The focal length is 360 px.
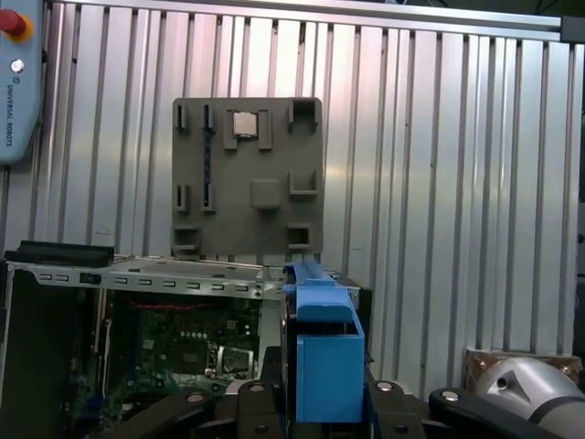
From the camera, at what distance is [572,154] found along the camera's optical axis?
527 millimetres

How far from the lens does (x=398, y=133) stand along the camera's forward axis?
1.704ft

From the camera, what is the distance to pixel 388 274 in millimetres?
512

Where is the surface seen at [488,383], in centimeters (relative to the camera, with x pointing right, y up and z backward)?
(26.9, -21.7, -48.7)

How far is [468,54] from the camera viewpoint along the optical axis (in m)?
0.526

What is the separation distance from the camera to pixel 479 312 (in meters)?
0.515

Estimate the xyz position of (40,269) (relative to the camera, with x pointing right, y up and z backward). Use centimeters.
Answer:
(-22.6, -4.1, -32.6)

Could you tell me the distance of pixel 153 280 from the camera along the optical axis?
33.0 centimetres

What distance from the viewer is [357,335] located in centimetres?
11.6

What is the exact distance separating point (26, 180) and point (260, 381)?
53.5cm

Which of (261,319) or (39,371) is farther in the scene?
(39,371)

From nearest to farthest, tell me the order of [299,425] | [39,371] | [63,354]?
[299,425] → [39,371] → [63,354]

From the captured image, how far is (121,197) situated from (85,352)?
213 mm

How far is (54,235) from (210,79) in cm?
30.9

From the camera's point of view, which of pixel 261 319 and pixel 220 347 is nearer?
pixel 261 319

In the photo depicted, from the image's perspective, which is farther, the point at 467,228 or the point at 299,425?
the point at 467,228

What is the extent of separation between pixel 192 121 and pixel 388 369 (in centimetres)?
44.1

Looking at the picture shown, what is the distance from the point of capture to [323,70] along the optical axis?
1.700 feet

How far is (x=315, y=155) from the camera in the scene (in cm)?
50.6

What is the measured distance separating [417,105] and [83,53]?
481mm

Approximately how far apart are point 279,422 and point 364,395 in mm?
34

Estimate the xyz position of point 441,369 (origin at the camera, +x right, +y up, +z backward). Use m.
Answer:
(0.215, -0.207, -0.511)

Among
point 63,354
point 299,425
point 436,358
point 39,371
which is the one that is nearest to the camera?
point 299,425
